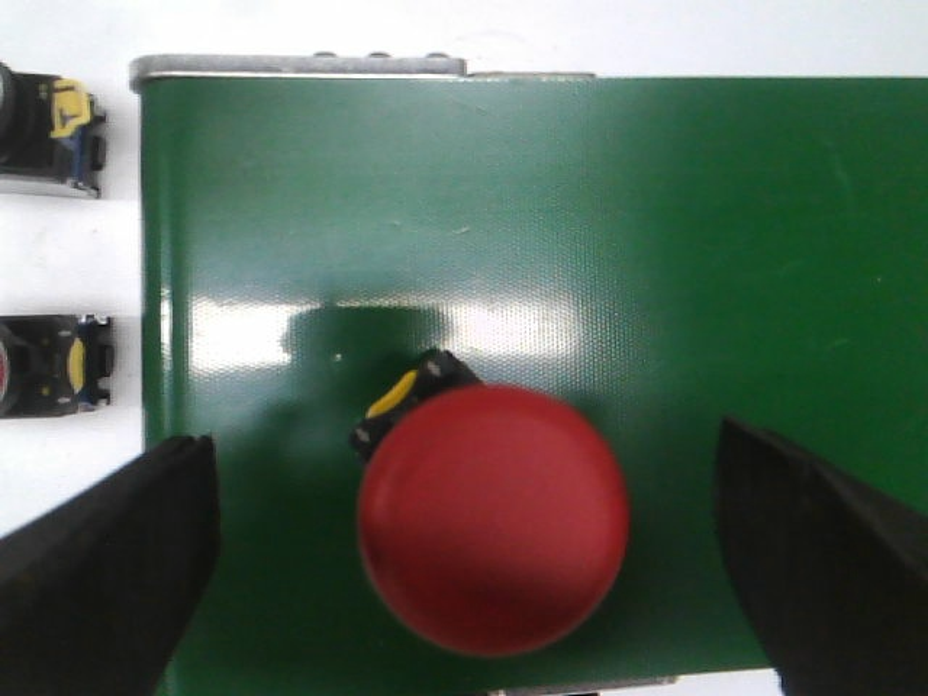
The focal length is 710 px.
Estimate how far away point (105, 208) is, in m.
0.233
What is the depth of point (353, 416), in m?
0.170
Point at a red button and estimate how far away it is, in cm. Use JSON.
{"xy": [495, 511], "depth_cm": 11.2}
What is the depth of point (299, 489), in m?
0.169
